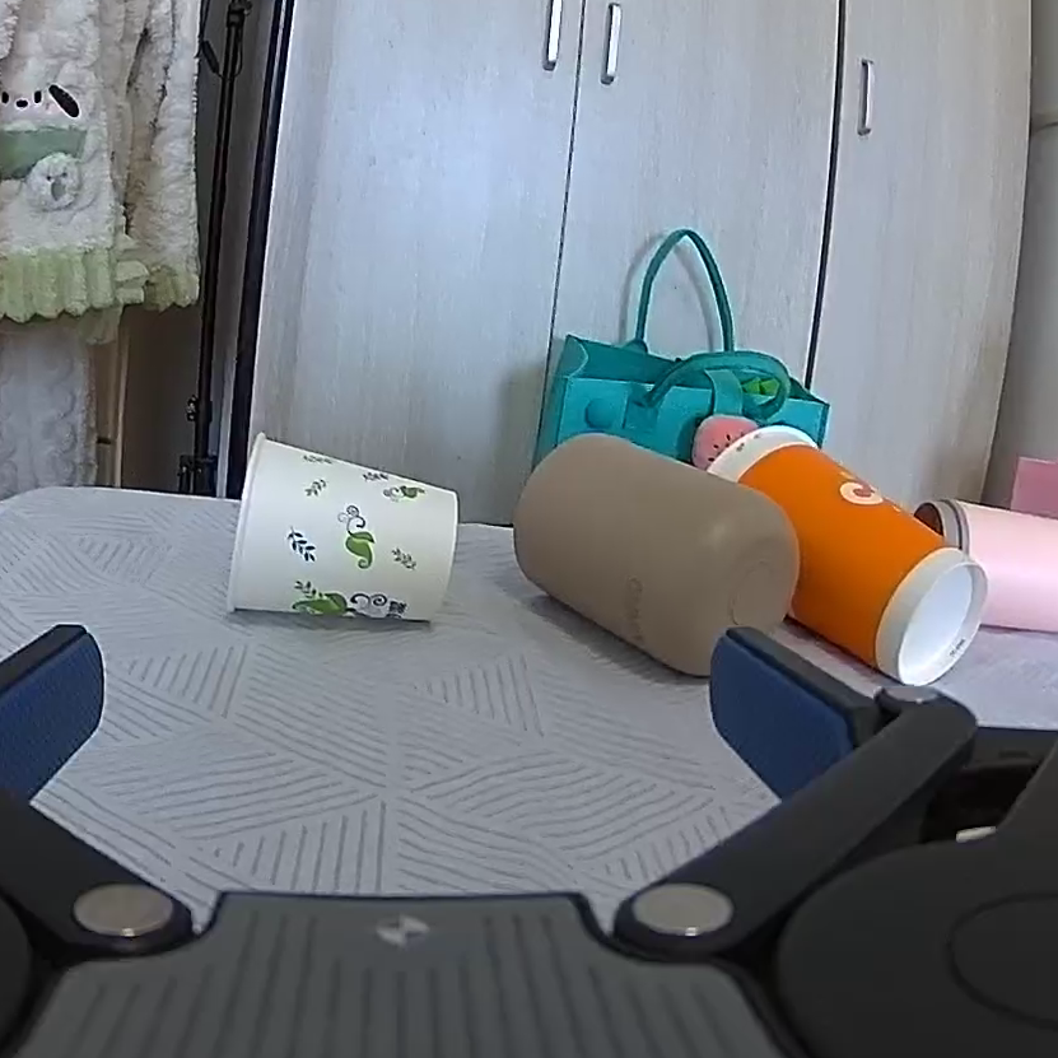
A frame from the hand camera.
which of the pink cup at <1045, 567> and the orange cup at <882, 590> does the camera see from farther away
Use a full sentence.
In this photo, of the pink cup at <1045, 567> and the orange cup at <882, 590>, the more distant one is the pink cup.
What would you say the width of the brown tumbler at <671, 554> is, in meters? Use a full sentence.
The estimated width of the brown tumbler at <671, 554> is 0.071 m.
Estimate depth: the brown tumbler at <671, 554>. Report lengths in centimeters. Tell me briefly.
The brown tumbler at <671, 554> sits 32.8 cm from the camera.
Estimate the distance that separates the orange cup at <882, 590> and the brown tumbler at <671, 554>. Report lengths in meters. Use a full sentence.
In the real scene, the orange cup at <882, 590> and the brown tumbler at <671, 554> are separated by 0.098 m, point to point.
